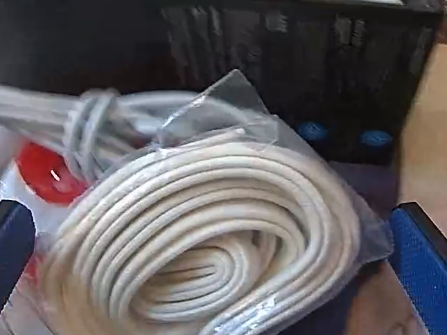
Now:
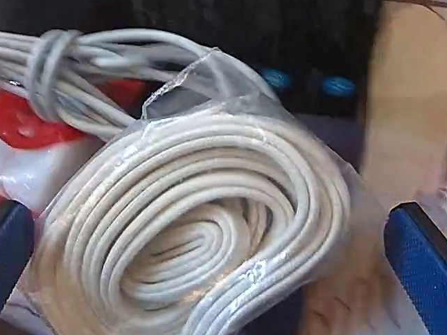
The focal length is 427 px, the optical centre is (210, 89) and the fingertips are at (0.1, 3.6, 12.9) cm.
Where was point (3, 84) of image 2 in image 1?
[32, 137]
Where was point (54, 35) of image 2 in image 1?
[92, 98]
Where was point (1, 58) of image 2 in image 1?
[35, 124]
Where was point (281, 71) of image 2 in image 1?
[318, 124]
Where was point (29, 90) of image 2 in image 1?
[65, 150]
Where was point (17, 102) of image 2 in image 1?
[49, 157]
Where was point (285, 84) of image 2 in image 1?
[321, 136]
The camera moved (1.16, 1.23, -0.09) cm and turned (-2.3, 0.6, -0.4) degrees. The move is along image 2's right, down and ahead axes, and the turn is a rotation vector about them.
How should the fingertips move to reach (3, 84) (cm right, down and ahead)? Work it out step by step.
Match in image 1: (32, 137)
Lens distortion: too large to triangulate
Depth ≈ 13.5 cm
Right of the camera ≈ -7.2 cm
Down from the camera ≈ -0.1 cm
Offset = (right, down, depth) - fingertips = (-7.2, -0.1, 13.5) - (0.1, 3.6, 12.9) = (-7.3, -3.7, 0.6) cm
Between the fingers? no
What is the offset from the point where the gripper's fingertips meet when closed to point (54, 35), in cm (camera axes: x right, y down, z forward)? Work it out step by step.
Match in image 1: (92, 98)
Lens distortion: small
With the camera's turn undone = (92, 98) rotated by (2.3, -0.6, 0.4) degrees = (87, 80)
Shift in y = 80 - 35 = 45 px
Pixels from centre = 80 - 89 = -9 px
Depth = (focal length × move down - pixels from centre × move ahead) / shift = (427 × 1.23 - (-9) × (-0.09)) / 45 = (525.21 - 0.81) / 45 = 524.4 / 45 = 11.7 cm
Right of the camera ≈ -4.5 cm
Down from the camera ≈ -1.5 cm
Offset = (right, down, depth) - fingertips = (-4.5, -1.5, 11.7) - (0.1, 3.6, 12.9) = (-4.6, -5.1, -1.2) cm
Between the fingers? no
